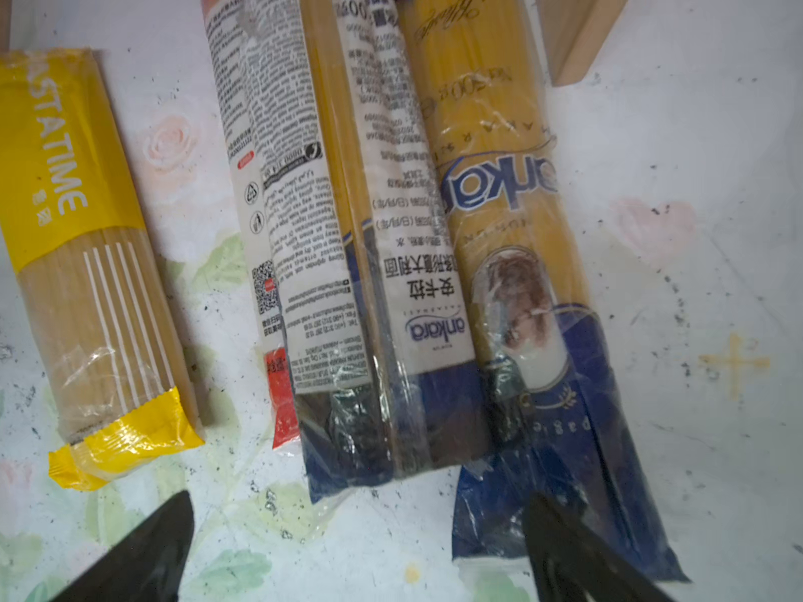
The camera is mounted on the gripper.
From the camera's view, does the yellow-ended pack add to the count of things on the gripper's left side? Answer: Yes
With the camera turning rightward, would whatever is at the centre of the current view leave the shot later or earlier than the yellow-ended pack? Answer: Later
